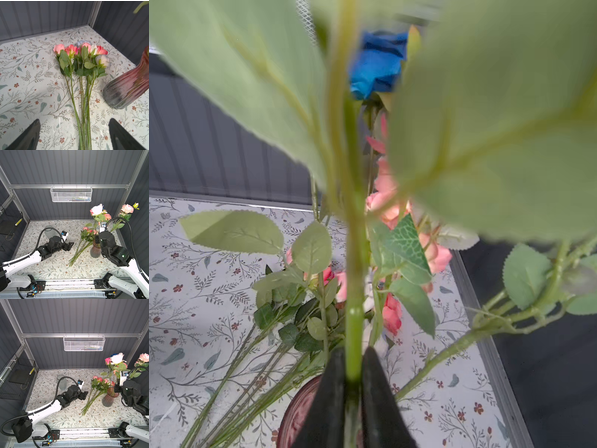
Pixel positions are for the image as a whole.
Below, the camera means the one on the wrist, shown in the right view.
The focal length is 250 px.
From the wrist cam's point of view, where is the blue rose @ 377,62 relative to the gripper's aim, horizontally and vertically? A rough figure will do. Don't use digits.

Right nineteen millimetres and up one hundred millimetres

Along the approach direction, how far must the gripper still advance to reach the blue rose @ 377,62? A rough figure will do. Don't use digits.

One hundred forty-five millimetres

